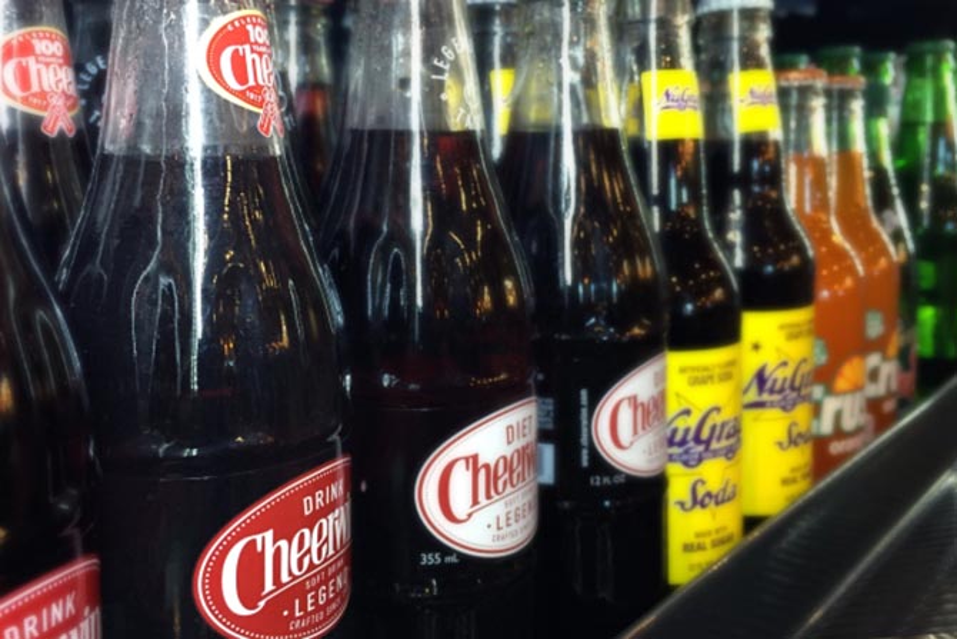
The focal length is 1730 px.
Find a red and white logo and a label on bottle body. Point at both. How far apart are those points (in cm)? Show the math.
Red and white logo: pixel (484, 485), depth: about 59.7 cm
Label on bottle body: pixel (703, 459), depth: about 72.6 cm
Difference in the image plane: about 9.2 cm
Depth difference = 72.6 - 59.7 = 12.9 cm
Straight-line distance = sqrt(difference in the image plane^2 + depth difference^2) = sqrt(9.2^2 + 12.9^2) = 15.8 cm
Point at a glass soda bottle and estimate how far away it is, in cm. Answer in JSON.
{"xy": [829, 278], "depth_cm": 90.1}
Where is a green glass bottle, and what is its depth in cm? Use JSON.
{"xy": [893, 213], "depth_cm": 103.8}
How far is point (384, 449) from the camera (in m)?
0.595
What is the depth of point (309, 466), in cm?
54.6
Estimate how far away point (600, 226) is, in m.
0.693
